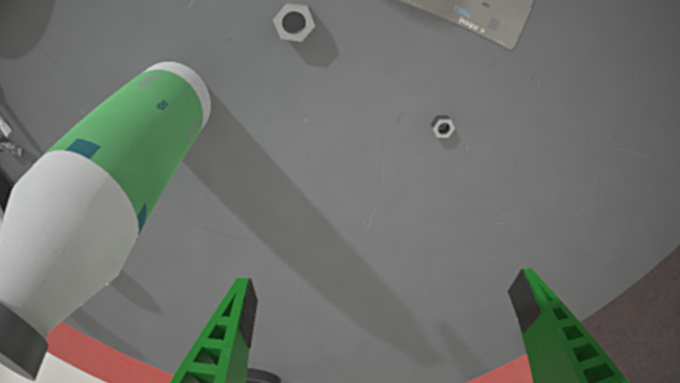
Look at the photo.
### From where the camera is, is the nut at 446,129 the more distant one compared to the bottle at 83,212? True or false?
True

### Camera-to-bolt at 10,146 range?
The bolt at 10,146 is at a depth of 7.2 inches.

### Tell which is farther away: the surface at 232,10 or the surface at 322,78.
Of the surface at 232,10 and the surface at 322,78, the more remote from the camera is the surface at 322,78.

### If I drew a straight line from the bottle at 83,212 to the nut at 446,129, how long would it be?
Measured in 3D, the distance from the bottle at 83,212 to the nut at 446,129 is 7.8 inches.

